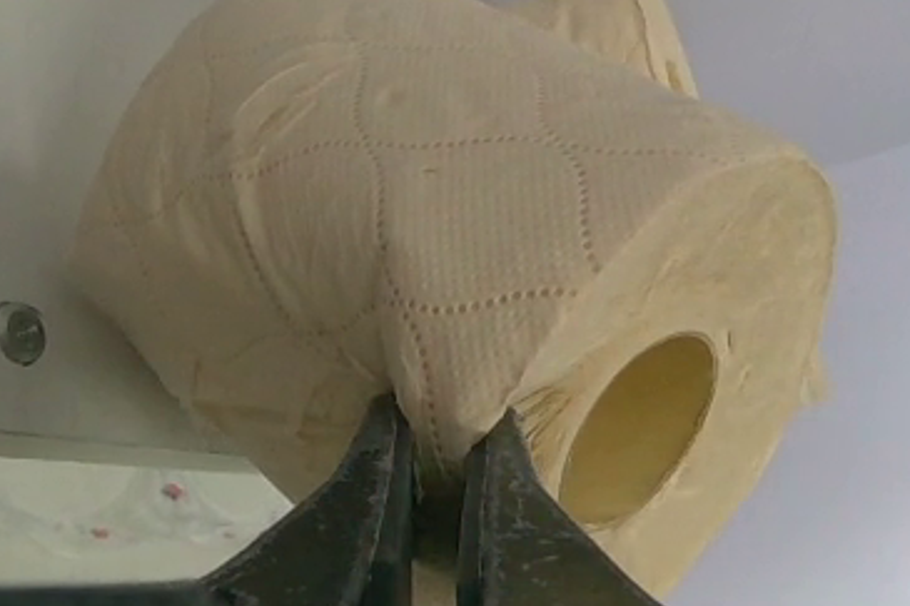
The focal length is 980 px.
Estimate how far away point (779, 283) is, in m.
0.18
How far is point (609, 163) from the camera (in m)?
0.14
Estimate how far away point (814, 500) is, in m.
0.73
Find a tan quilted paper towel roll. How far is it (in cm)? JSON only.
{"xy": [367, 188], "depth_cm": 14.0}
